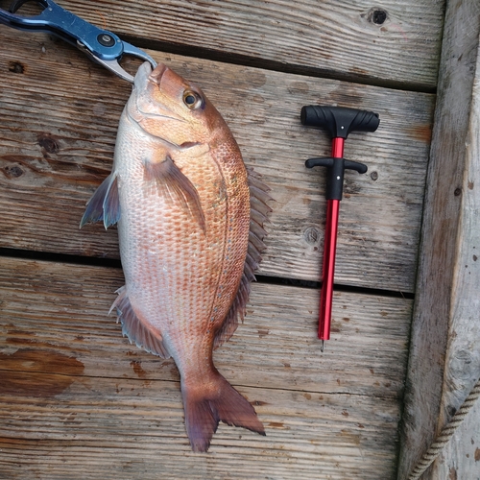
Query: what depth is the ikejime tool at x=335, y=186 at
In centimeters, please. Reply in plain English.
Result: From the viewpoint of this photo, the ikejime tool at x=335, y=186 is 54.4 cm away.
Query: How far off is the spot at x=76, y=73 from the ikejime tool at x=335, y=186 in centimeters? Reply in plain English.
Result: Straight-line distance, the ikejime tool at x=335, y=186 to the spot at x=76, y=73: 24.5 cm.
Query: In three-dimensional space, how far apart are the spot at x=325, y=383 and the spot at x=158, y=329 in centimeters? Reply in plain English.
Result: The estimated distance from the spot at x=158, y=329 to the spot at x=325, y=383 is 17.1 cm.
